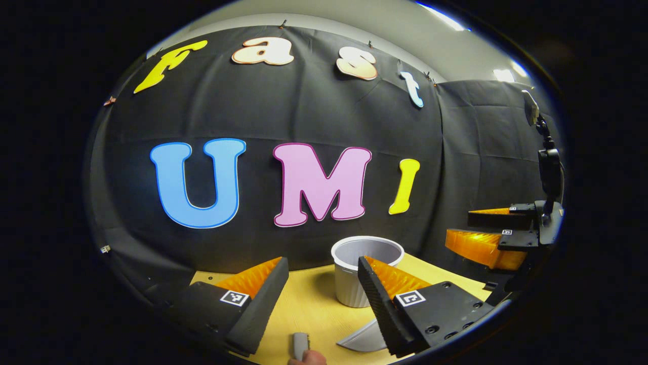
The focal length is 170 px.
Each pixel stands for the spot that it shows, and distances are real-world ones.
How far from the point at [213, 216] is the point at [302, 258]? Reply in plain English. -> Straight-line distance, the point at [302, 258] to the point at [213, 216]: 34.7 centimeters.
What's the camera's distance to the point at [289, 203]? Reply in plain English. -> The picture puts the point at [289, 203] at a depth of 46.3 centimeters.
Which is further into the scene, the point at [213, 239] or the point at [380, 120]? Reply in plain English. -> Between the point at [213, 239] and the point at [380, 120], the more distant from the lens is the point at [380, 120].
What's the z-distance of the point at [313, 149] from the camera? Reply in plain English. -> The camera is separated from the point at [313, 149] by 45.8 centimeters.
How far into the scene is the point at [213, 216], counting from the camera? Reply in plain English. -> The distance from the camera to the point at [213, 216] comes out to 38.0 centimeters.
